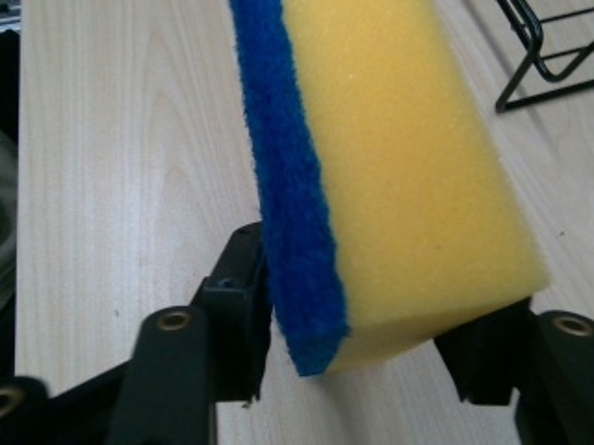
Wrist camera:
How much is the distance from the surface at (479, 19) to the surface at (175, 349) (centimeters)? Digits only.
22.5
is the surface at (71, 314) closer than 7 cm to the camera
No
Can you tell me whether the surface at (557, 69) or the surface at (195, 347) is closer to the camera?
surface at (195, 347)
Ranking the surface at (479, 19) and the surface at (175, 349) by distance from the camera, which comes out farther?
surface at (479, 19)
